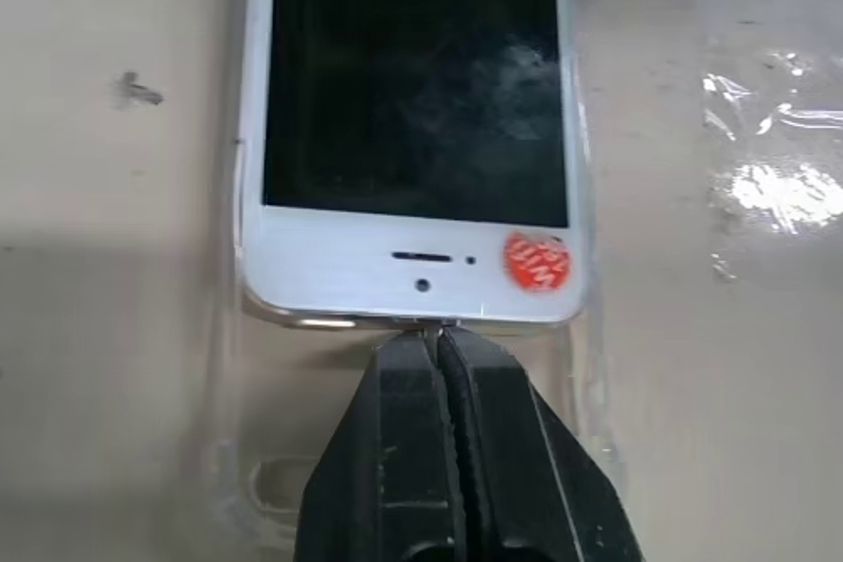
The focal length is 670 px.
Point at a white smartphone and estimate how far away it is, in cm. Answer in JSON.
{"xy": [413, 159], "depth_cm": 10.6}
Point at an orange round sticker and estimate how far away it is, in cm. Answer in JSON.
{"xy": [535, 259], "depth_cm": 10.5}
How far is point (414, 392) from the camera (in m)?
0.083
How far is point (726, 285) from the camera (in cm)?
12.0
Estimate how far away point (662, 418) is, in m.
0.109
